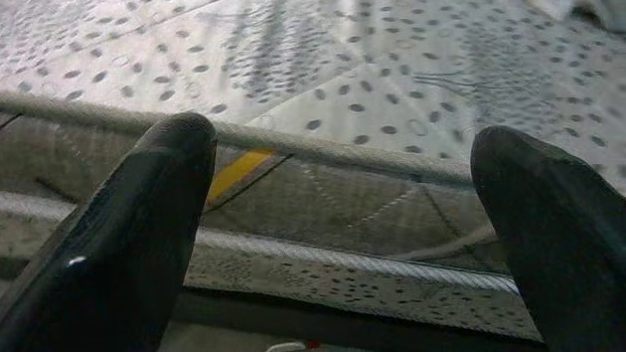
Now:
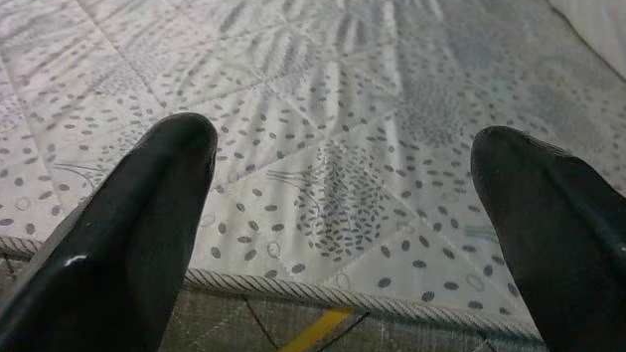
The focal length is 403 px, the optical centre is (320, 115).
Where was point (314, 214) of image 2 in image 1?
[244, 56]
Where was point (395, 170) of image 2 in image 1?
[347, 15]
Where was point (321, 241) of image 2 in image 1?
[247, 82]
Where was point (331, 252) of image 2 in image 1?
[257, 93]
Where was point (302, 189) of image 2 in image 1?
[234, 31]
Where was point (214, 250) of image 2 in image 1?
[126, 89]
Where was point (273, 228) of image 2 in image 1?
[196, 69]
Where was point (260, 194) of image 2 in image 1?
[186, 36]
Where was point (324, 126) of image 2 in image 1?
out of view
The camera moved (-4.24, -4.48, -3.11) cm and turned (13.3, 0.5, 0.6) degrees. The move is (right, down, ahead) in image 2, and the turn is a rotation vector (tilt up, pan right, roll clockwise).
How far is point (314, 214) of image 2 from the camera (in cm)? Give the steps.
Same point in image 1: (244, 56)
Lens distortion: small
Corrected for the turn = (244, 56) rotated by (-13.3, -0.5, -0.6) degrees = (241, 151)
Shift in x = 241 - 314 = -73 px
Pixels from centre = 241 - 320 = -79 px
Depth = (focal length * move right - pixels from centre * move ahead) / shift = (403 * (-4.24) - (-79) * (-3.11)) / (-73) = (-1708.72 - 245.69) / (-73) = -1954.41 / (-73) = 26.8 cm
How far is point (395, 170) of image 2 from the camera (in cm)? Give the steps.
Same point in image 1: (347, 15)
Lens distortion: small
Corrected for the turn = (347, 15) rotated by (-13.3, -0.5, -0.6) degrees = (342, 110)
Shift in y = 110 - 170 = -60 px
Pixels from centre = 110 - 115 = -5 px
Depth = (focal length * move down - pixels from centre * move ahead) / shift = (403 * (-4.48) - (-5) * (-3.11)) / (-60) = (-1805.44 - 15.55) / (-60) = -1820.99 / (-60) = 30.3 cm
